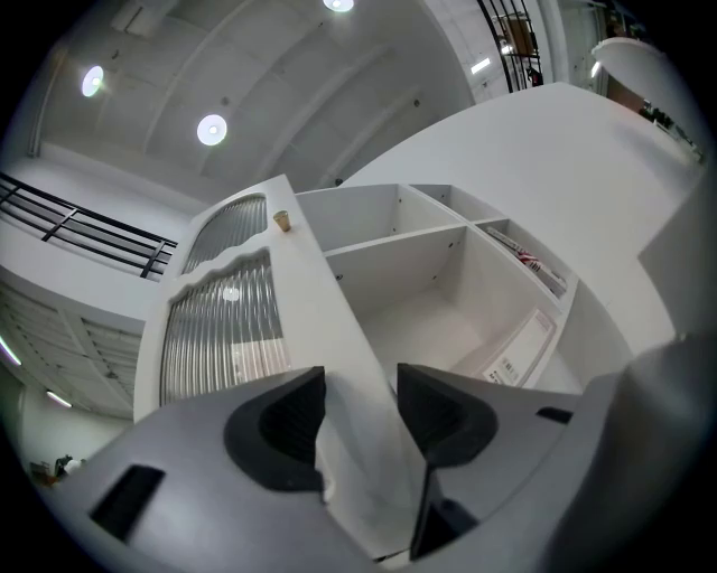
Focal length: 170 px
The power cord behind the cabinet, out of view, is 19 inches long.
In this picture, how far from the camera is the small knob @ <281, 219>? 16.4 centimeters
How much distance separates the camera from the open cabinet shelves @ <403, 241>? 33.3 centimeters
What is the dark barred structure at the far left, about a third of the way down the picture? A metal railing
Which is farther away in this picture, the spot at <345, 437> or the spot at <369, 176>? the spot at <369, 176>
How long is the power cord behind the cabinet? The power cord is 19 inches long.
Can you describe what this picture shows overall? A two-fingered gripper with black pads reaches toward a white cabinet whose door has wavy-edged, ribbed glass panels. The cabinet is open, showing several compartments with a few items inside. Behind it are a high ceiling with round lights and upper levels with dark railings.
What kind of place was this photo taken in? It was taken indoors, in a large space with a high ceiling and a railed upper level.
